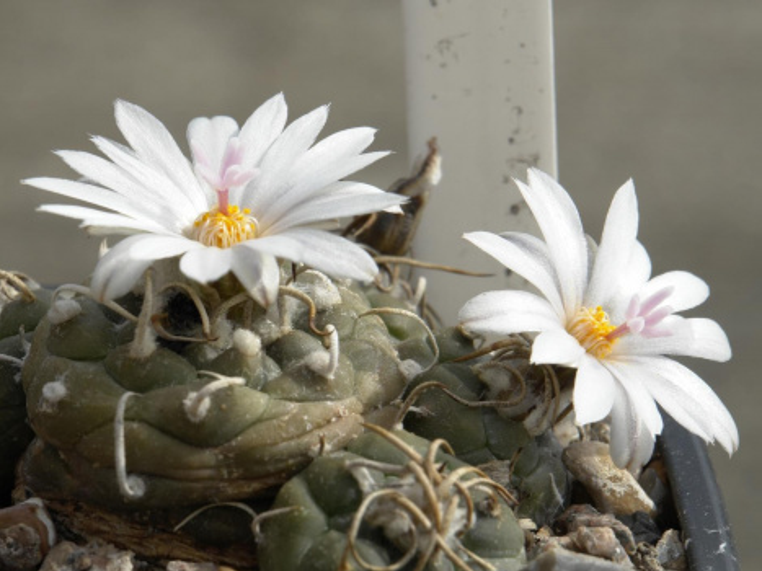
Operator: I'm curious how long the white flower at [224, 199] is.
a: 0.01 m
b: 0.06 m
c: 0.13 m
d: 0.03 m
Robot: d
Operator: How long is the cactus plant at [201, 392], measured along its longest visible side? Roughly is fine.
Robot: 0.03 m
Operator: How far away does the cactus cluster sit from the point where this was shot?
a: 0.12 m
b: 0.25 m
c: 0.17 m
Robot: c
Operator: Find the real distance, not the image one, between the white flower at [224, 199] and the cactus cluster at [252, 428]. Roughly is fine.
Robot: 0.02 m
